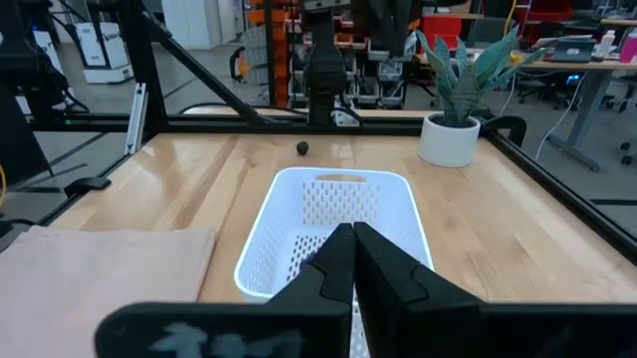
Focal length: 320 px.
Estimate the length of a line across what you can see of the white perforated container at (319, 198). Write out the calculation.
Real span ≈ 16.7 cm
Edges: (247, 241), (416, 207)
Span in the image = √((416 - 247)² + (241 - 207)²) = 172 px
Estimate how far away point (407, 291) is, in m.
0.061
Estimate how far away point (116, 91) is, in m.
4.226
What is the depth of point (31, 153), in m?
2.246
